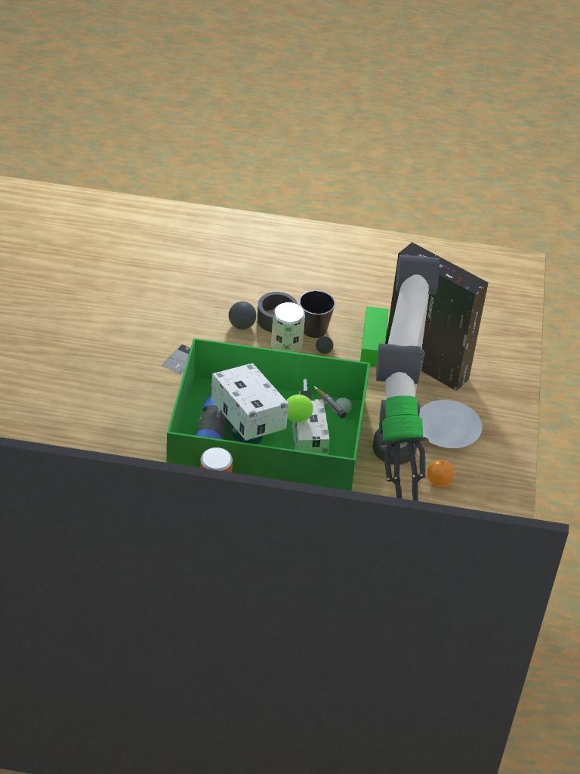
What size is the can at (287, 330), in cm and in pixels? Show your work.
Real span ≈ 11.1 cm
Edge pixels: (285, 350), (290, 302)
Apparent span = √((290 − 285)² + (350 − 302)²) = 48 px
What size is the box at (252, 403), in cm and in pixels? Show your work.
Real span ≈ 17.8 cm
Edge pixels: (224, 370), (275, 431)
Apparent span = √((275 − 224)² + (431 − 370)²) = 80 px
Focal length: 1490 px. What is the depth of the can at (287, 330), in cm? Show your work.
Depth = focal length × real span ÷ apparent span = 1490 × 11.1 ÷ 48 = 344.6 cm
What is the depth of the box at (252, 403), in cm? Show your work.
Depth = focal length × real span ÷ apparent span = 1490 × 17.8 ÷ 80 = 331.5 cm
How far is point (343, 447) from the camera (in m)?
3.291
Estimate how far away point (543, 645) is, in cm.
391.9
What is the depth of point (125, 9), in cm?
605.2
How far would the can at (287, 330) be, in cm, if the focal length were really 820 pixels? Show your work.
Depth = focal length × real span ÷ apparent span = 820 × 11.1 ÷ 48 = 189.6 cm
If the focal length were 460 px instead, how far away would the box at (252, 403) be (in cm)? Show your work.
Depth = focal length × real span ÷ apparent span = 460 × 17.8 ÷ 80 = 102.3 cm
